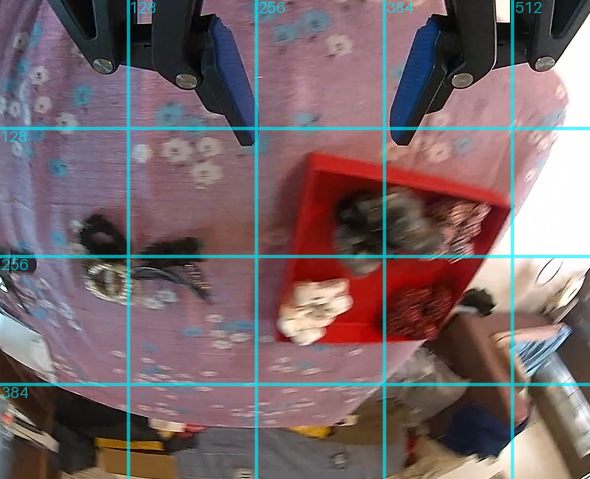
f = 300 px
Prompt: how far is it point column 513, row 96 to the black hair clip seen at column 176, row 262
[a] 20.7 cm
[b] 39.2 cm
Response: b

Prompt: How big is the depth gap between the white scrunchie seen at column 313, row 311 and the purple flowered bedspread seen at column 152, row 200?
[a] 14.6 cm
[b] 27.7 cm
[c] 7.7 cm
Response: c

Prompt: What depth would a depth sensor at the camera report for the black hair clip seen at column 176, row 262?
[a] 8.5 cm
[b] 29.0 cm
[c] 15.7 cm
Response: b

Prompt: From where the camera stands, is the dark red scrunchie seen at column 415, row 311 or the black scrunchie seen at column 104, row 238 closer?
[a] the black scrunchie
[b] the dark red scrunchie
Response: a

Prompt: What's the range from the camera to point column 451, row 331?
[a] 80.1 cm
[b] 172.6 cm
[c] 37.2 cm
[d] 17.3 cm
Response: b

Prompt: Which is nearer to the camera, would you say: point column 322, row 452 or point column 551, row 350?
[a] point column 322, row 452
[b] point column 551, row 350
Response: a

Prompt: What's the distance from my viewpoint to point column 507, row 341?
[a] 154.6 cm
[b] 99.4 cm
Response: a

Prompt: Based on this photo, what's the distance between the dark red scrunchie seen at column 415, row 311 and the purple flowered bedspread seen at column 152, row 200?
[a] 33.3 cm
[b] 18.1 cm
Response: a

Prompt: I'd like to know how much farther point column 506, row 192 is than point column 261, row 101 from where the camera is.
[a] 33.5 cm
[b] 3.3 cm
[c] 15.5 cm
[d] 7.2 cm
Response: d

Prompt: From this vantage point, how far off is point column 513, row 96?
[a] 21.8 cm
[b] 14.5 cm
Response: a

